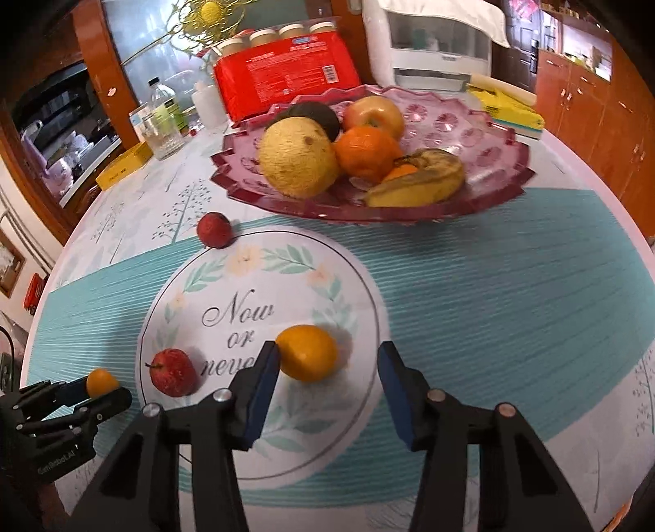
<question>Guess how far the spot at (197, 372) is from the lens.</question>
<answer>The spot at (197, 372) appears at a camera distance of 14.9 centimetres.</answer>
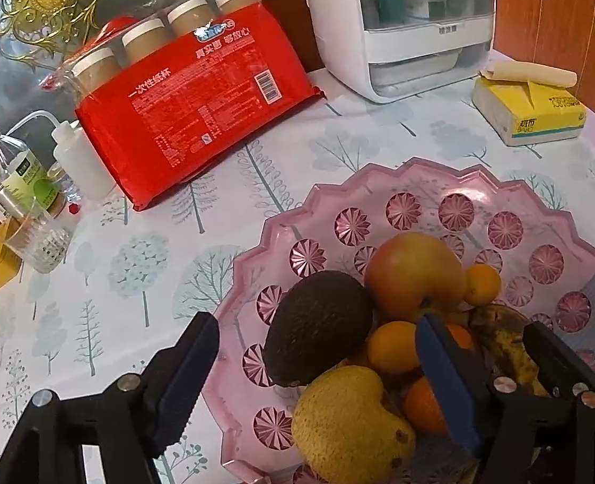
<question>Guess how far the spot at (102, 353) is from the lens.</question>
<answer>The spot at (102, 353) appears at a camera distance of 27.6 centimetres.</answer>
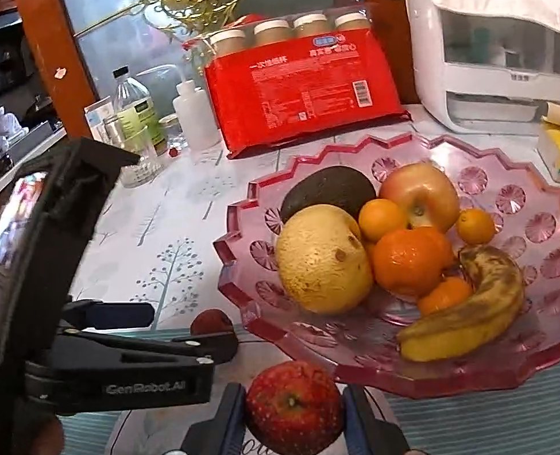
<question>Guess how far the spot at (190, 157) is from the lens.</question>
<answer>The spot at (190, 157) appears at a camera distance of 60.1 centimetres.</answer>
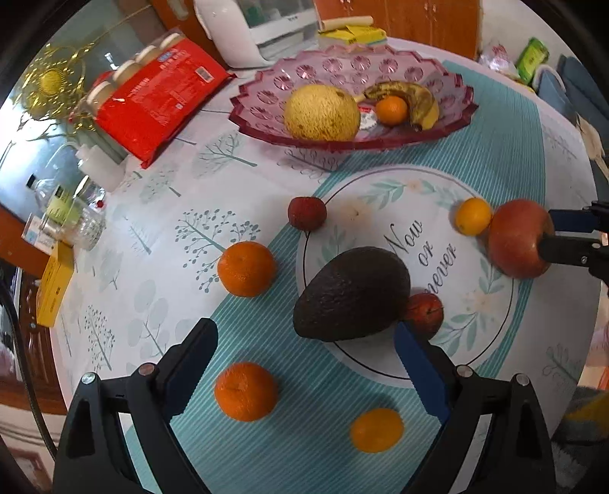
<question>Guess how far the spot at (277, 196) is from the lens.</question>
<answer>The spot at (277, 196) appears at a camera distance of 23.1 centimetres.</answer>
